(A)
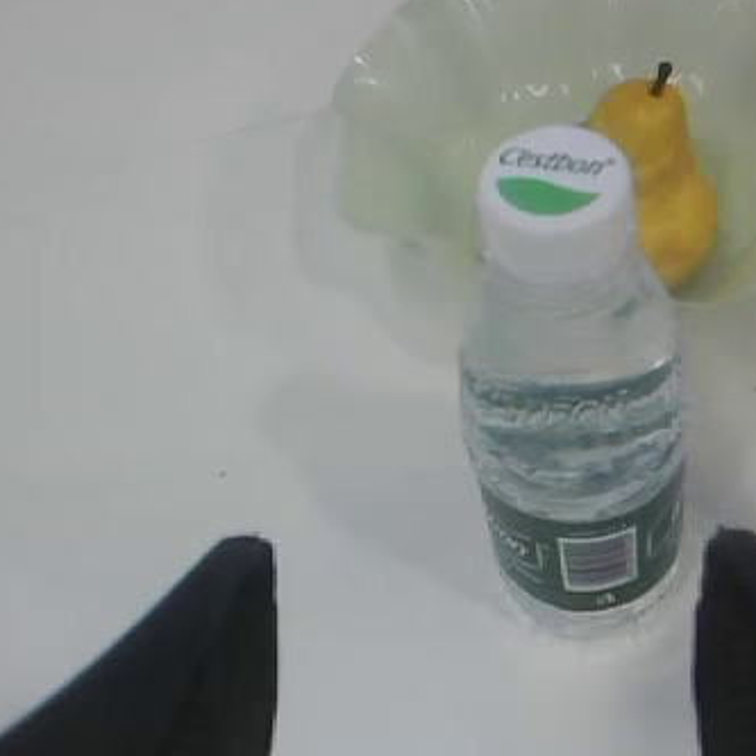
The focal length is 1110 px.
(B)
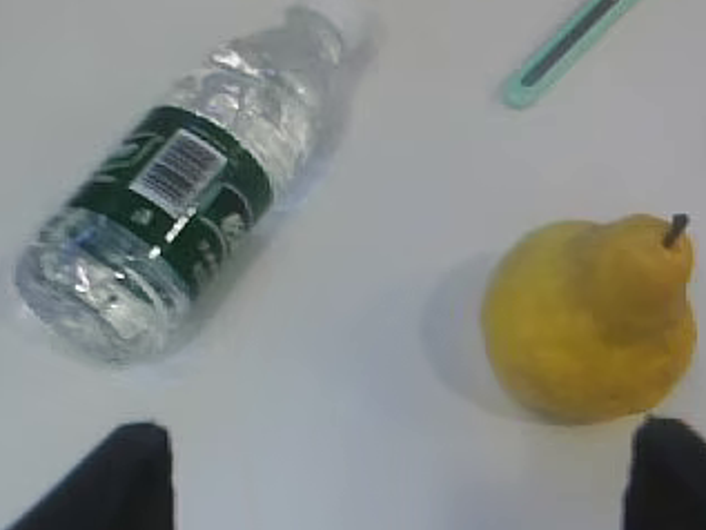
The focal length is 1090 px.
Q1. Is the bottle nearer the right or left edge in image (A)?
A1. right

